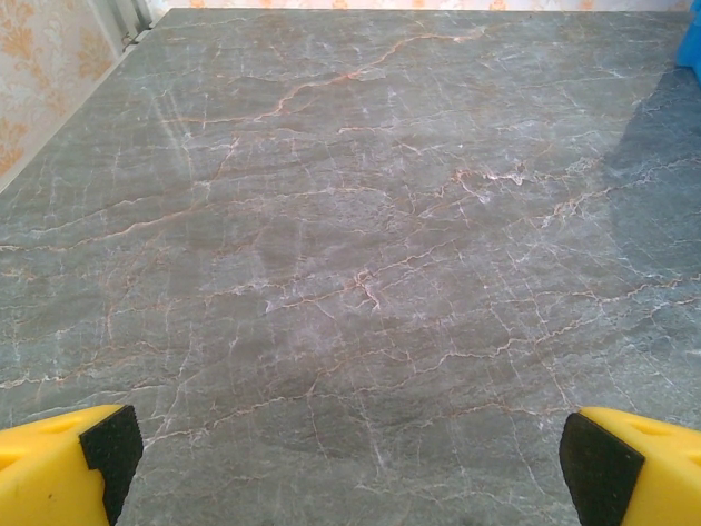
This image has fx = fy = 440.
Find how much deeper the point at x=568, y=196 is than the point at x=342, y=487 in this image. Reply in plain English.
Depth difference is 8.1 cm.

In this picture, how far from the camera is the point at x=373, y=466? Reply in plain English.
15.3 cm or so.

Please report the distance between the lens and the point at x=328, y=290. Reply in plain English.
Looks like 20.1 cm.

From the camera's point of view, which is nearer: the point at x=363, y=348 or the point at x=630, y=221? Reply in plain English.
the point at x=363, y=348

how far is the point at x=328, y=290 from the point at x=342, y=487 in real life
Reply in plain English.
That's roughly 8.3 cm.

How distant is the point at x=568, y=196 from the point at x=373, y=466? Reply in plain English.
My estimate is 17.0 cm.

